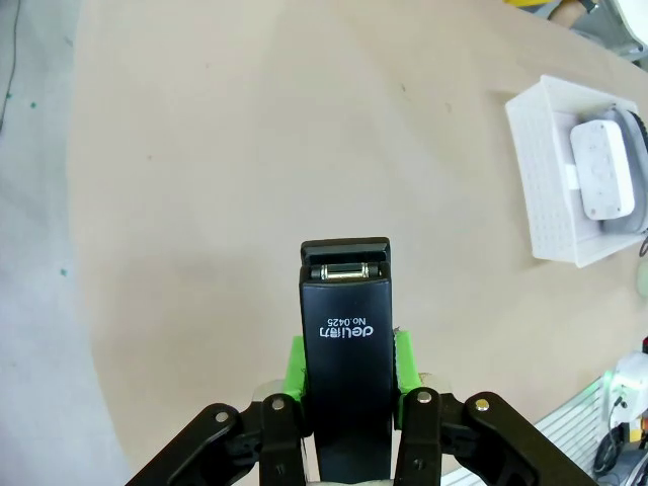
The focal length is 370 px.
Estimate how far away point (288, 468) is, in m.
0.077
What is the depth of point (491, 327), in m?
0.379
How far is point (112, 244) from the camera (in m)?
0.263
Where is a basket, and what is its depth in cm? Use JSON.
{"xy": [547, 203], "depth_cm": 36.6}
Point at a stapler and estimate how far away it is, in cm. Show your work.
Position in the image: (344, 385)
Edges: (306, 362), (395, 359)
Size in pixels = √((395 - 306)² + (362 - 359)²) = 89 px
Physical size ≈ 2.8 cm
Distance = focal length × physical size / size in pixels = 370 × 2.8 / 89 = 11.6 cm
